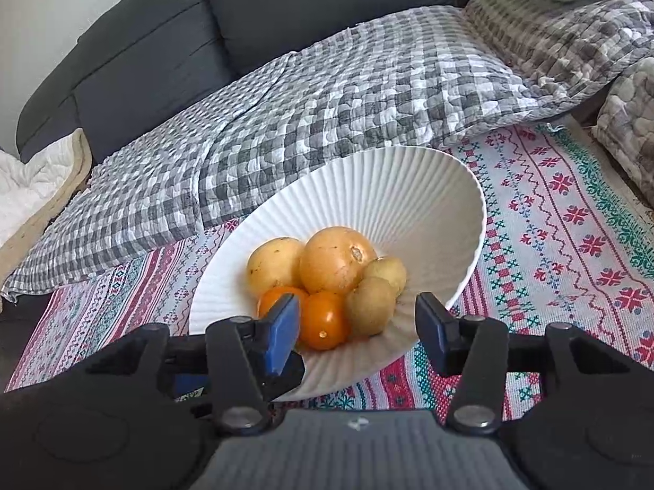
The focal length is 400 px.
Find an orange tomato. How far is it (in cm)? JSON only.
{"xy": [326, 330], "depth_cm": 19.5}
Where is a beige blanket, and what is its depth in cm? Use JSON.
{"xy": [25, 198], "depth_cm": 96.3}
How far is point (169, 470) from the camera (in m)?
0.041
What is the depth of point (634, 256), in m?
0.179
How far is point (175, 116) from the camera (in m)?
0.866
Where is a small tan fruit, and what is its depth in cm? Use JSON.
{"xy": [370, 305], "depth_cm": 18.9}
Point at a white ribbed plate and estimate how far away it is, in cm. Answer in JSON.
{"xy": [414, 200], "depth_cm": 27.2}
